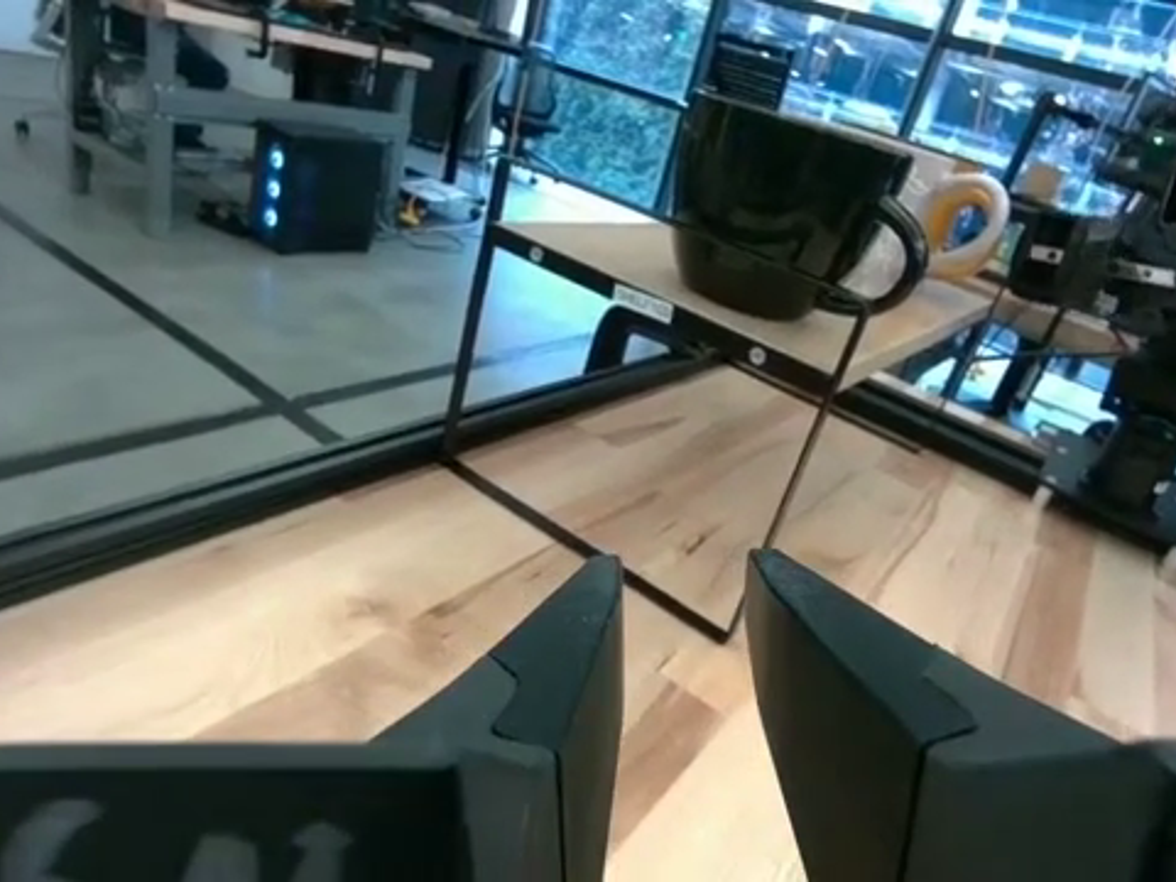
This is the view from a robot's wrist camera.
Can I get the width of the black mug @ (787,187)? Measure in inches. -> 4.6 in
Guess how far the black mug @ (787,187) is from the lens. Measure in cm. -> 34.2 cm
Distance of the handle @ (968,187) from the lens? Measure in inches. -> 17.9 in
